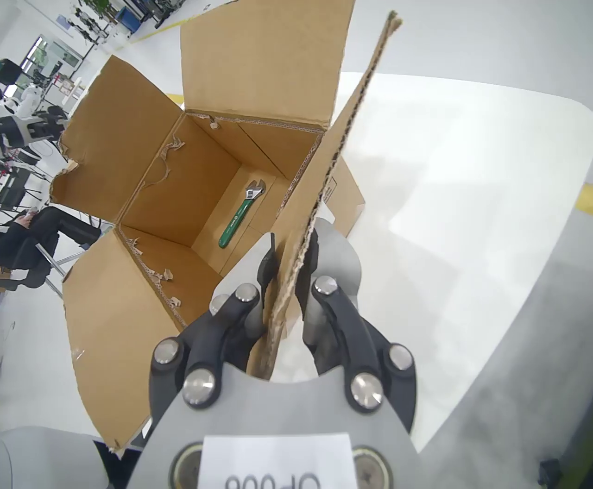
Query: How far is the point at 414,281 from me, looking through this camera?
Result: 26.7cm
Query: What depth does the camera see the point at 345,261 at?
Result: 9.9cm
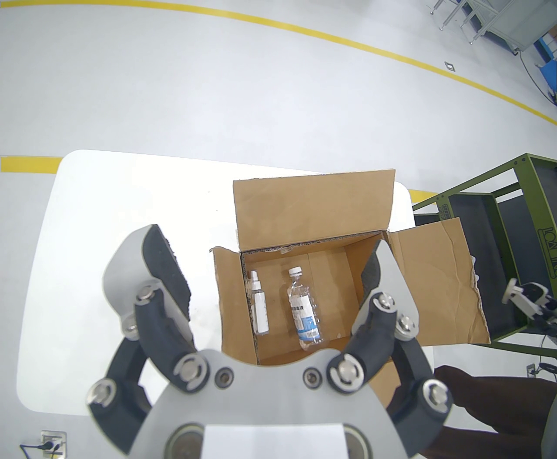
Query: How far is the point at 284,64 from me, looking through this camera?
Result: 155.1cm
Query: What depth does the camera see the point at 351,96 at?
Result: 162.0cm
